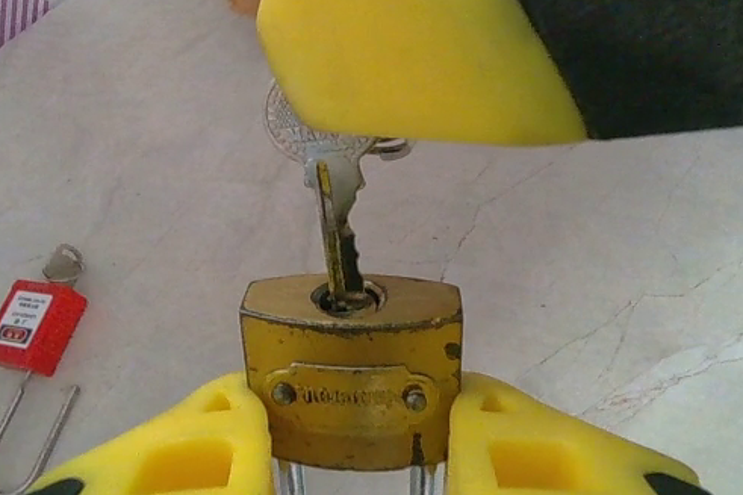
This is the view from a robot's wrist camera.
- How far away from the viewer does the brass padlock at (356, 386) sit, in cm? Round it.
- 8 centimeters.
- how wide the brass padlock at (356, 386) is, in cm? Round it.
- 3 centimeters.
